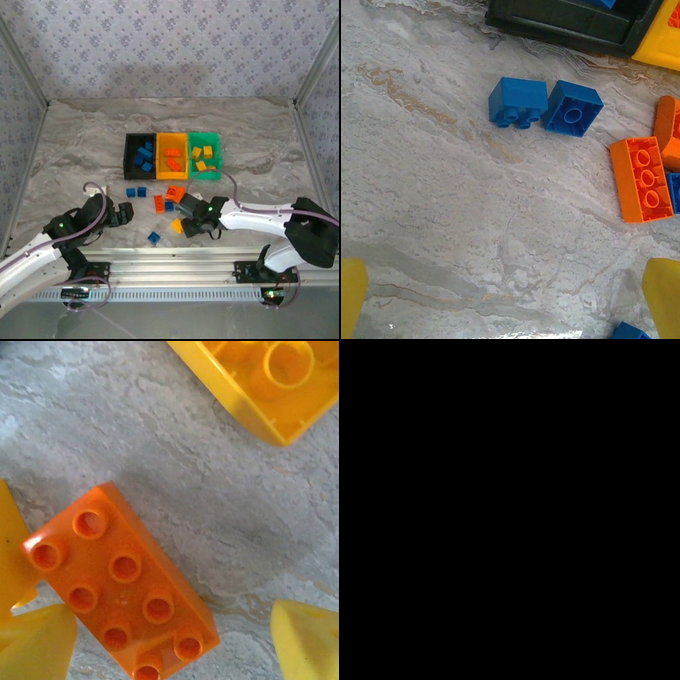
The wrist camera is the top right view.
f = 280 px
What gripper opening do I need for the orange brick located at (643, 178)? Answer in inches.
I'd put it at 1.5 inches.
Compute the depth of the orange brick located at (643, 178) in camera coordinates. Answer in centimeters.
Depth: 21.4 centimeters.
